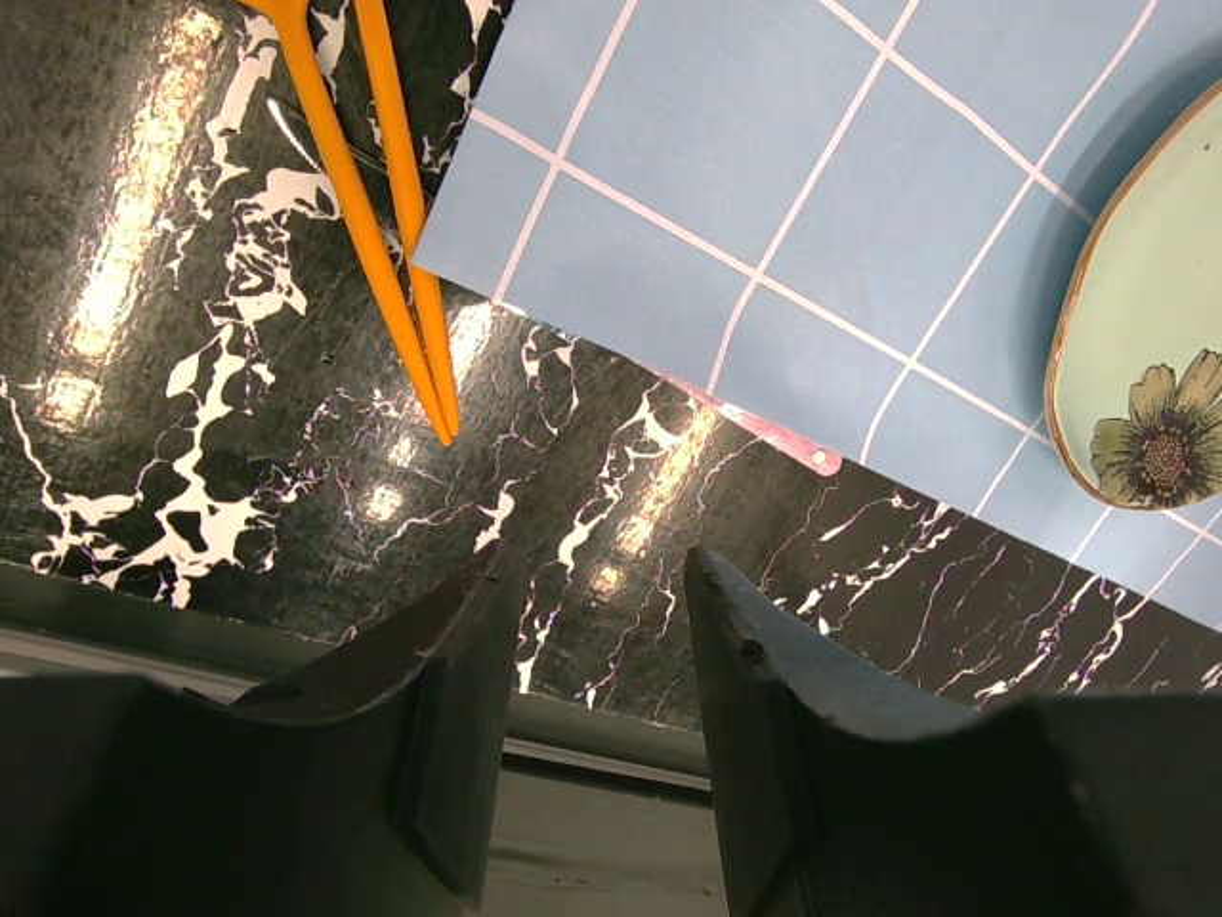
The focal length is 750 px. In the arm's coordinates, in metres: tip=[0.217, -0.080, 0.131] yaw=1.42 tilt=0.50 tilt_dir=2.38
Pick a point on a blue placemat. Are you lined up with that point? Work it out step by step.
Blue placemat: at (812, 209)
Where the gripper would land: (501, 366)
Error right in the image ~ 0.111 m
Error up in the image ~ 0.049 m
Image right, in the arm's axes = (cos(yaw), sin(yaw)) = (cos(1.42), sin(1.42)) = (0.150, 0.989)
Image up, in the arm's axes = (-sin(yaw), cos(yaw)) = (-0.989, 0.150)
Move = error right * image right + error up * image up = 0.111 * (0.150, 0.989) + 0.049 * (-0.989, 0.150) = (-0.032, 0.117) m
Target = tip + move = (0.217, -0.080) + (-0.032, 0.117) = (0.185, 0.037) m
Distance to move = sqrt((-0.032)**2 + 0.117**2) = 0.121 m
Lined up (within 0.02 m)? 0.121 >= 0.02, so no
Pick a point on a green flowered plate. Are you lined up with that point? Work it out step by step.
Green flowered plate: at (1135, 367)
Where the gripper would land: (501, 366)
Error right in the image ~ 0.278 m
Error up in the image ~ -0.021 m
Image right, in the arm's axes = (cos(yaw), sin(yaw)) = (cos(1.42), sin(1.42)) = (0.150, 0.989)
Image up, in the arm's axes = (-sin(yaw), cos(yaw)) = (-0.989, 0.150)
Move = error right * image right + error up * image up = 0.278 * (0.150, 0.989) + (-0.021) * (-0.989, 0.150) = (0.062, 0.272) m
Target = tip + move = (0.217, -0.080) + (0.062, 0.272) = (0.279, 0.192) m
Distance to move = sqrt(0.062**2 + 0.272**2) = 0.279 m
Lined up (within 0.02 m)? 0.279 >= 0.02, so no
